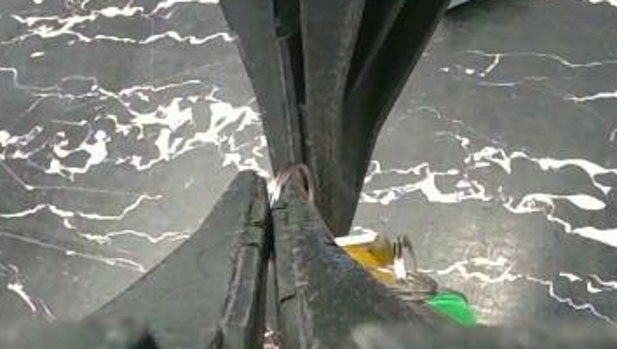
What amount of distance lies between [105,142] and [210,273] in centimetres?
38.6

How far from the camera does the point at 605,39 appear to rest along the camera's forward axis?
0.390 m

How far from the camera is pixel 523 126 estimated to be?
1.242 feet

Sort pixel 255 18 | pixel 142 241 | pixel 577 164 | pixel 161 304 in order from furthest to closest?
pixel 142 241, pixel 577 164, pixel 255 18, pixel 161 304

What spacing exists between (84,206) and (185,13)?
14.9 centimetres

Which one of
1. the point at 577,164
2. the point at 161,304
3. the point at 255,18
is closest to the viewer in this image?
the point at 161,304

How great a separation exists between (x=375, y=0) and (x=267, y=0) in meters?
0.027

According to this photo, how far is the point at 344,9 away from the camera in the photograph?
0.468 feet

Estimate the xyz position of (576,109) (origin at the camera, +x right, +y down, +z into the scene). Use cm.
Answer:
(13.2, -3.3, 37.5)

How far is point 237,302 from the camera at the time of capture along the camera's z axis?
3.32 inches

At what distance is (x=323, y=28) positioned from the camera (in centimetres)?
14.7

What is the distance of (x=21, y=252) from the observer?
17.18 inches

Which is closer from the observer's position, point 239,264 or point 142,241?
point 239,264

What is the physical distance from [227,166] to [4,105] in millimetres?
190

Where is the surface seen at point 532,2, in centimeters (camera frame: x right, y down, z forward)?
(12.4, -9.6, 41.6)

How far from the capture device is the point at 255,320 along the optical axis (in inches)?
3.11

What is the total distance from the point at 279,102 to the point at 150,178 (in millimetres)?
288

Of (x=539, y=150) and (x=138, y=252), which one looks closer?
(x=539, y=150)

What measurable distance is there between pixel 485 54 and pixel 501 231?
10.4 centimetres

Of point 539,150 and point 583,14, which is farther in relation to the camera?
point 583,14

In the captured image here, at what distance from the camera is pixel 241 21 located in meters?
0.153

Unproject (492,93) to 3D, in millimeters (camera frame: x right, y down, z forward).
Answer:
(95, -43, 394)

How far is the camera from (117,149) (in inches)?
17.90
